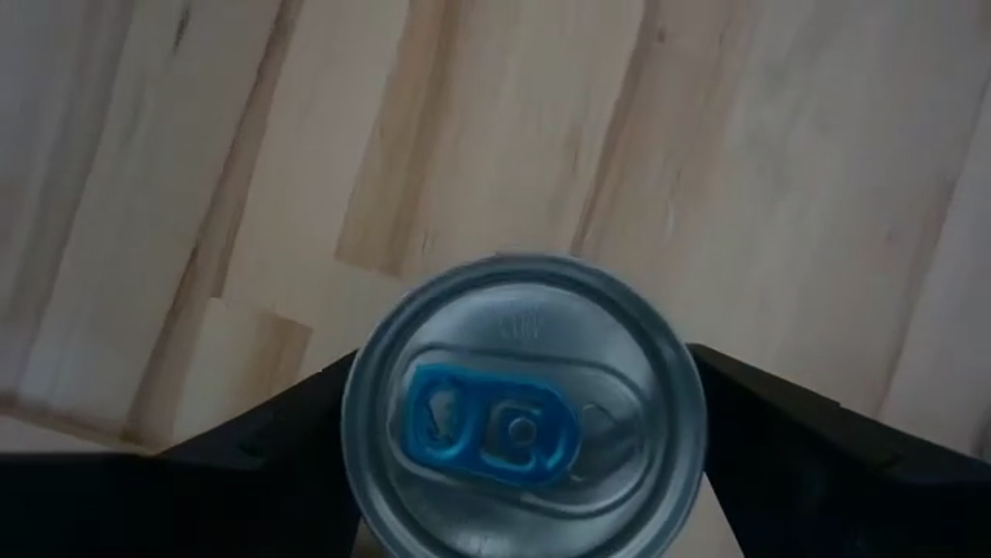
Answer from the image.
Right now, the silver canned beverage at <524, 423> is 35 millimetres from the gripper tips.
